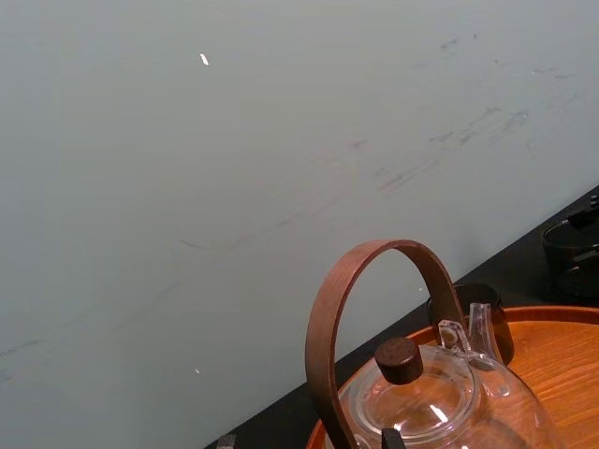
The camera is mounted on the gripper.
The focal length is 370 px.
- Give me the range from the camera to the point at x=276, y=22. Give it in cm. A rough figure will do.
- 38cm
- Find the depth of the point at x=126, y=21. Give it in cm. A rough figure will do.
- 34cm
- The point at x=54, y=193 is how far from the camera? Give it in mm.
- 345mm
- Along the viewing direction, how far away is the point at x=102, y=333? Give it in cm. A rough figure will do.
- 38cm
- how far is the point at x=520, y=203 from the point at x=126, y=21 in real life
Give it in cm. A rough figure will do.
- 53cm
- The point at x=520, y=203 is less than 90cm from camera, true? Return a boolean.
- true
